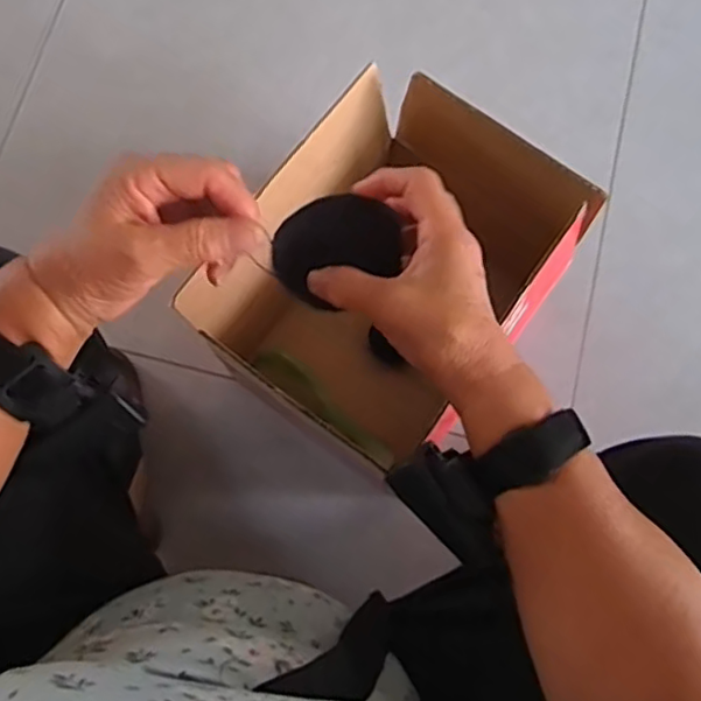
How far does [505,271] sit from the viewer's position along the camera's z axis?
2.179ft

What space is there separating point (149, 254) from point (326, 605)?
0.795 feet

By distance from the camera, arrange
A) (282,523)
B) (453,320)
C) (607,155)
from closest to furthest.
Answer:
(453,320) → (282,523) → (607,155)

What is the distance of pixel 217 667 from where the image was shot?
1.200 feet

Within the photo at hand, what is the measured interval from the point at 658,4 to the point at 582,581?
98.3 centimetres

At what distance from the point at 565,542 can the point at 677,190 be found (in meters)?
0.744

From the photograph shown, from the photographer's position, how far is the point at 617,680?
1.158 feet

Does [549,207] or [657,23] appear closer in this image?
[549,207]

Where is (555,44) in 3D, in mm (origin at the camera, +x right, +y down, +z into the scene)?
(283, -422, 983)

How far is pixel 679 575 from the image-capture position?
1.174 feet

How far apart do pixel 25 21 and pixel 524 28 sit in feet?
2.369

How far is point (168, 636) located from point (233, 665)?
0.040m

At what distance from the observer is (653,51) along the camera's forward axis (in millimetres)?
1033

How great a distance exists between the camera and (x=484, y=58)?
38.98 inches

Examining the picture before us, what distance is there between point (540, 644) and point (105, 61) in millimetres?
907

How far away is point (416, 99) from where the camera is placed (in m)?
0.702

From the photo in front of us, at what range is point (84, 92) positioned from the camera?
3.142 ft

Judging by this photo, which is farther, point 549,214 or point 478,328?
point 549,214

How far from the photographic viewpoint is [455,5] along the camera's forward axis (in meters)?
1.006

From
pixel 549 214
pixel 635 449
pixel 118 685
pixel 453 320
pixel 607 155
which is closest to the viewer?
pixel 118 685

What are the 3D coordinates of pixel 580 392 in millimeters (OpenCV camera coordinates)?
(283, 51, 885)

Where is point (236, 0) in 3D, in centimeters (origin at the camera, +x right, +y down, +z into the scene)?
(-16.2, -49.6, 101.4)
